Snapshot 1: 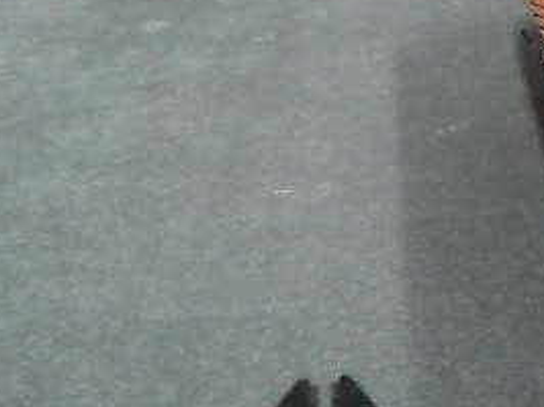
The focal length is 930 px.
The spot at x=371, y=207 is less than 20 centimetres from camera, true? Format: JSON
{"estimate": false}
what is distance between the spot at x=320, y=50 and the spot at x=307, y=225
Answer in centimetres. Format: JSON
{"estimate_cm": 15.6}
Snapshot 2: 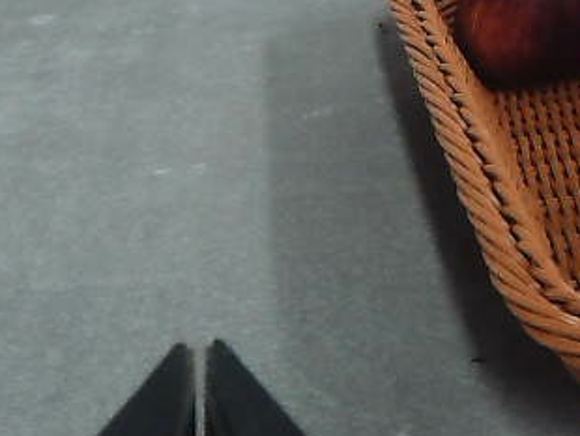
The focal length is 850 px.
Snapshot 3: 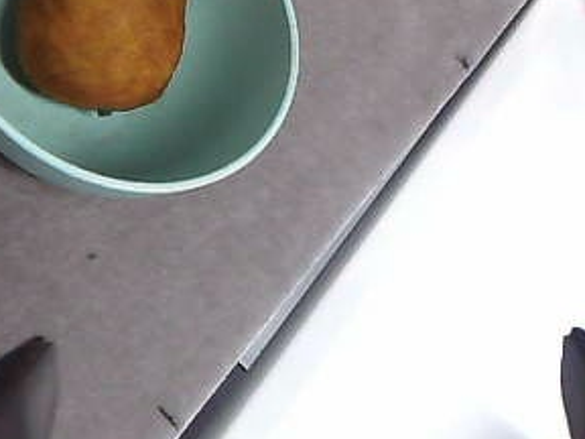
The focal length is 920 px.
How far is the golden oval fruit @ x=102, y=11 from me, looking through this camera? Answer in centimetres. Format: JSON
{"estimate_cm": 29.0}
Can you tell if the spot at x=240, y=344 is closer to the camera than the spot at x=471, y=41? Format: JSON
{"estimate": true}
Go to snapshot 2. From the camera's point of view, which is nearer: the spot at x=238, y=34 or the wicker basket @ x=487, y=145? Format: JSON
{"estimate": "wicker basket @ x=487, y=145"}
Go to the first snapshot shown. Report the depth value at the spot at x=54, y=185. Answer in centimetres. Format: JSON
{"estimate_cm": 41.0}
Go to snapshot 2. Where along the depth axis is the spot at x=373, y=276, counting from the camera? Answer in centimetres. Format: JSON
{"estimate_cm": 30.8}
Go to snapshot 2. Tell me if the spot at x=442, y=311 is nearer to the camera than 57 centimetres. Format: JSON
{"estimate": true}
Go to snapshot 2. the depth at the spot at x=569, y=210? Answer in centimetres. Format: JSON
{"estimate_cm": 31.4}
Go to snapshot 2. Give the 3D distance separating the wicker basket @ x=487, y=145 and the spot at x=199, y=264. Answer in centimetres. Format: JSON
{"estimate_cm": 11.6}
